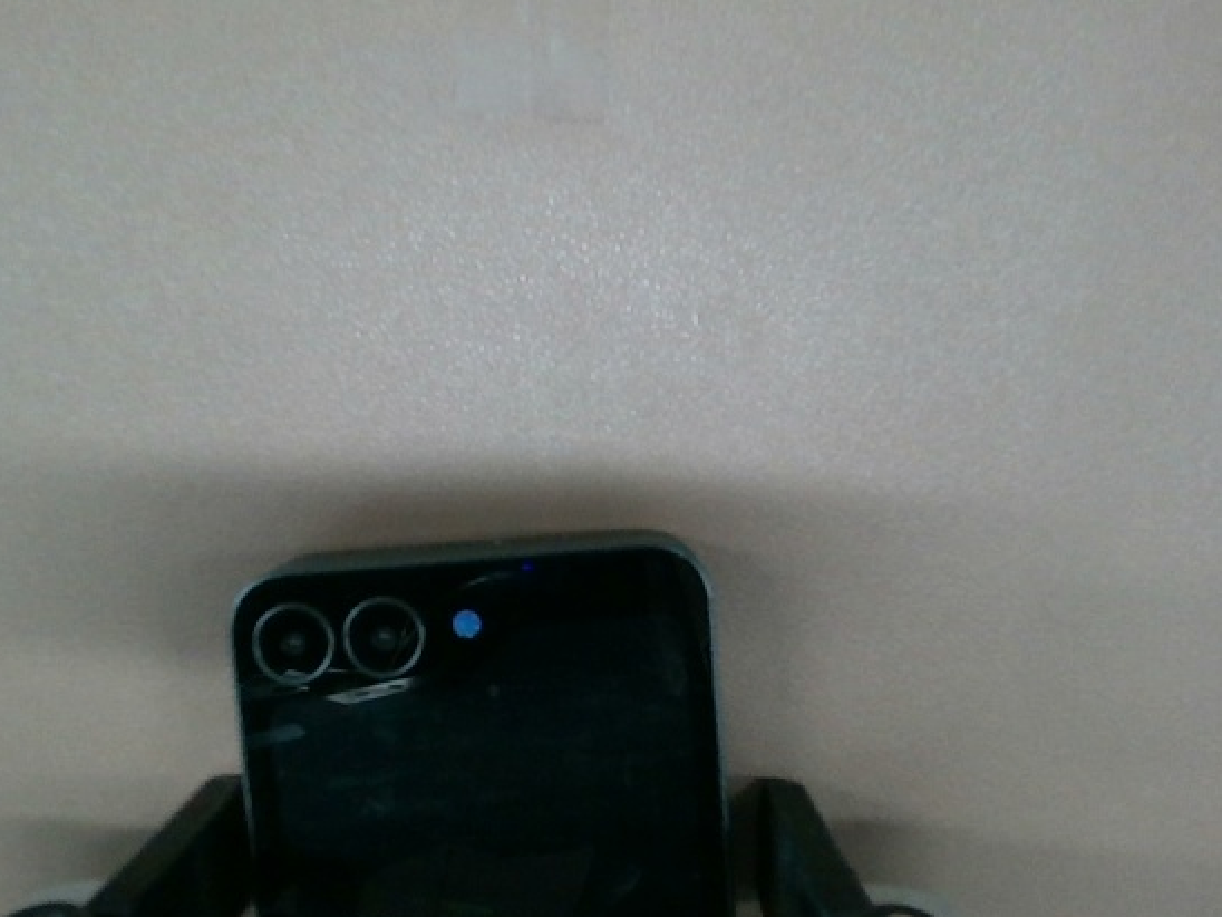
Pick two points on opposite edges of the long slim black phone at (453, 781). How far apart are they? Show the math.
Actual size ≈ 6.8 cm
Edge pixels: (248, 796), (718, 762)
Size in the image = sqrt((718 - 248)^2 + (796 - 762)^2) = 471 px
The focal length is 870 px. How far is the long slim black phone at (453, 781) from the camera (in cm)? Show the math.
Distance from the camera = focal length * actual size / size in the image = 870 * 6.8 / 471 = 12.6 cm
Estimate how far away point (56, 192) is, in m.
0.13
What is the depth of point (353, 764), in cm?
12.5
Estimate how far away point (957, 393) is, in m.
0.14
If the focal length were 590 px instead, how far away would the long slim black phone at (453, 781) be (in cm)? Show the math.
Distance from the camera = focal length * actual size / size in the image = 590 * 6.8 / 471 = 8.5 cm
